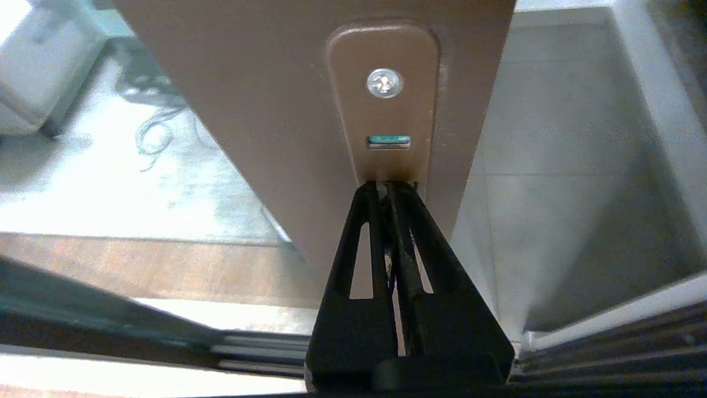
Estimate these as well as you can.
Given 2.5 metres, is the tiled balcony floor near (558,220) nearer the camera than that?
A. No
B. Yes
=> B
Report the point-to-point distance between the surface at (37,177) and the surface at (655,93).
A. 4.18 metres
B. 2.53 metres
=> B
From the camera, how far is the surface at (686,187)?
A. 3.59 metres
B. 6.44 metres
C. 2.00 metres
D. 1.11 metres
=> D
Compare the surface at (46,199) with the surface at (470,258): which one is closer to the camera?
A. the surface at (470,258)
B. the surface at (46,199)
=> A
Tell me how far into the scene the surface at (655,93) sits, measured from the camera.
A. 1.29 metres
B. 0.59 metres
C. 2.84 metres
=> A
